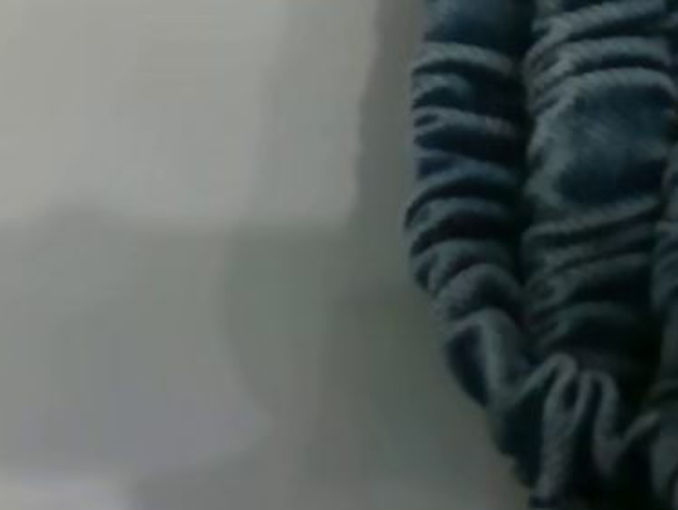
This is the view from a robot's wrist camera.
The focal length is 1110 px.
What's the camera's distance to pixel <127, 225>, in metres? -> Around 0.147 metres.
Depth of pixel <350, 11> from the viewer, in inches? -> About 6.3 inches from the camera.
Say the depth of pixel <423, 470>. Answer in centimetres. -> That's 14.9 centimetres.
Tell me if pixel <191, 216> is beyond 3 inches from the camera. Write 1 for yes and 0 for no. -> 1
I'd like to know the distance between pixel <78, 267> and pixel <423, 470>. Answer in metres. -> Straight line: 0.053 metres.
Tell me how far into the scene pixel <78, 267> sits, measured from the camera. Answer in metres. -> Somewhere near 0.144 metres.
